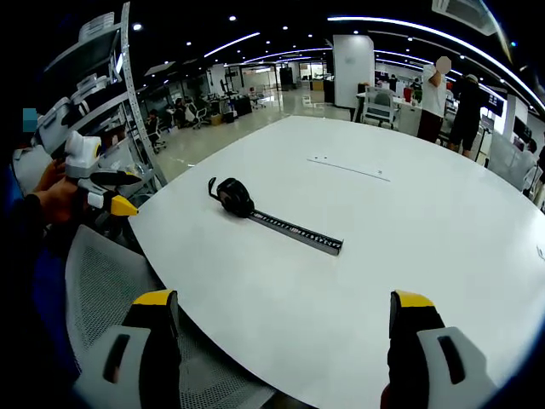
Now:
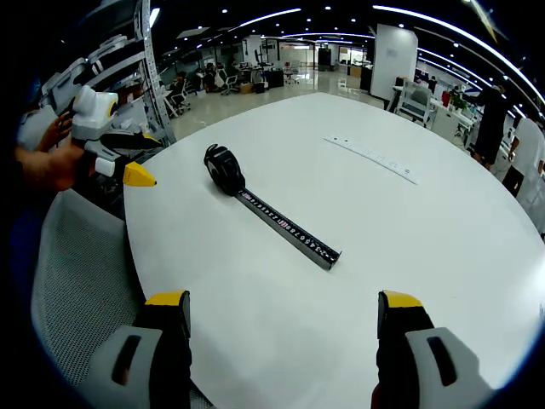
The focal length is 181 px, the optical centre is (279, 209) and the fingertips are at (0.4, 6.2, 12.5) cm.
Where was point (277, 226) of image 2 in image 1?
[289, 233]
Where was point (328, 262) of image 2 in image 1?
[336, 249]
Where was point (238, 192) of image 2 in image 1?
[250, 214]
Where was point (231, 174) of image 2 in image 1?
[243, 199]
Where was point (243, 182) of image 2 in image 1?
[252, 205]
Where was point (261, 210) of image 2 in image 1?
[274, 223]
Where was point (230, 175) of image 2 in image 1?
[242, 200]
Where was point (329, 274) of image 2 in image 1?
[336, 260]
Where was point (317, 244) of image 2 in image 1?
[324, 238]
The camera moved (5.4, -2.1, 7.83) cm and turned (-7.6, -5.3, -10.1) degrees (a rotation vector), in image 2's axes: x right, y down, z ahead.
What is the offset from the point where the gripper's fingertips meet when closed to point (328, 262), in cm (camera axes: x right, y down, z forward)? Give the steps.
Same point in image 1: (336, 249)
Lens distortion: small
Corrected for the turn = (336, 249) rotated by (7.6, 5.3, 10.1) degrees = (347, 236)
Shift in y = 236 - 262 = -26 px
Pixels from centre = 236 - 209 = 27 px
Depth = (focal length * move down - pixels from centre * move ahead) / shift = (181 * (-2.1) - 27 * 7.83) / (-26) = (-380.1 - 211.41) / (-26) = -591.51 / (-26) = 22.8 cm
Right of the camera ~ 6.4 cm
Down from the camera ~ 7.1 cm
From the fingertips = (right, down, depth) - fingertips = (6.4, 7.1, 22.8) - (0.4, 6.2, 12.5) = (6.0, 0.9, 10.3) cm
If I closed now, would that point be between the fingertips? no
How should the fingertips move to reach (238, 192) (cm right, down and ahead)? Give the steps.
Same point in image 1: (250, 214)
Lens distortion: small
Corrected for the turn = (250, 214) rotated by (7.6, 5.3, 10.1) degrees = (268, 186)
Shift in x = 268 - 238 = 30 px
Pixels from centre = 268 - 279 = -11 px
Depth = (focal length * move right - pixels from centre * move ahead) / shift = (181 * 5.4 - (-11) * 7.83) / 30 = (977.4 - (-86.13)) / 30 = 1063.53 / 30 = 35.5 cm
Right of the camera ~ -8.3 cm
Down from the camera ~ -3.2 cm
From the fingertips = (right, down, depth) - fingertips = (-8.3, -3.2, 35.5) - (0.4, 6.2, 12.5) = (-8.7, -9.4, 23.0) cm
If I closed now, would that point be between the fingertips? no
